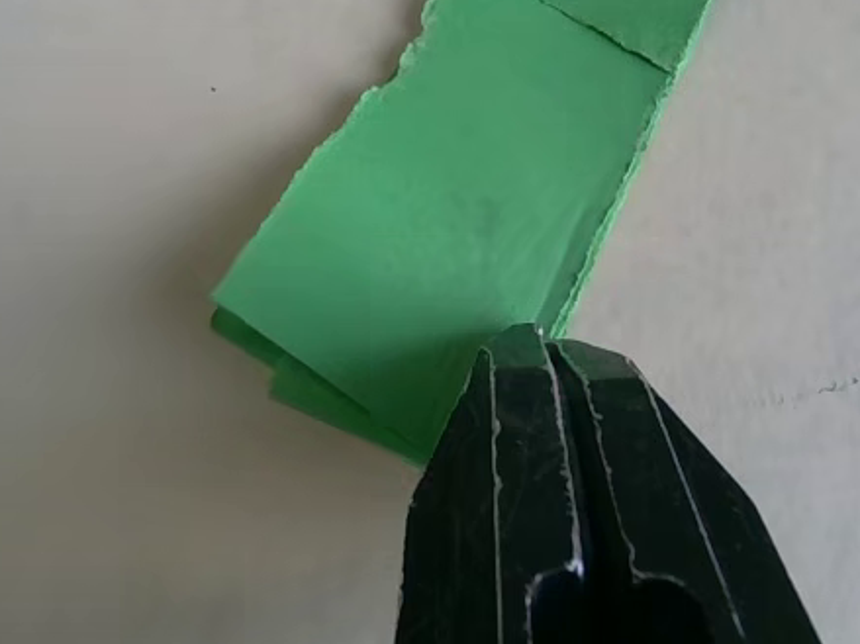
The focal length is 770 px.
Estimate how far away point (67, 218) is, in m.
0.108
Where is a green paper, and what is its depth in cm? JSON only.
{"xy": [445, 222], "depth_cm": 11.3}
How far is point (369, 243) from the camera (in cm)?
10.6
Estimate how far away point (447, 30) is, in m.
0.126
